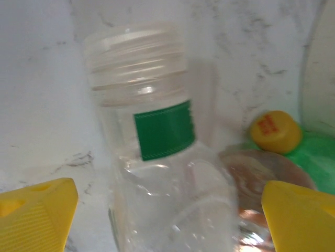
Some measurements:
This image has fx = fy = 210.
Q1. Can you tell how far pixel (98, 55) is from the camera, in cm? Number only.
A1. 9.9

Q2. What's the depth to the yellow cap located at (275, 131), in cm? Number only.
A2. 13.7

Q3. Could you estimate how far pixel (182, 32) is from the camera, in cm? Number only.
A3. 11.4

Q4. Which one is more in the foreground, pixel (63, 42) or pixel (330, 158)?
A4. pixel (63, 42)

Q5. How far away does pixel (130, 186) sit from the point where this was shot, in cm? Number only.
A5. 8.6

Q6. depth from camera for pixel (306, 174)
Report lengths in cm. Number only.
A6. 12.3

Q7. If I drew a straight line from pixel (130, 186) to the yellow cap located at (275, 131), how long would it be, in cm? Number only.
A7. 10.4

